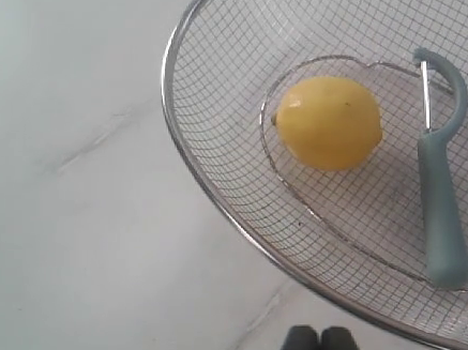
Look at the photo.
Prompt: For a two-finger grasp, how wide is the lemon?
(a) 0.06 metres
(b) 0.04 metres
Response: a

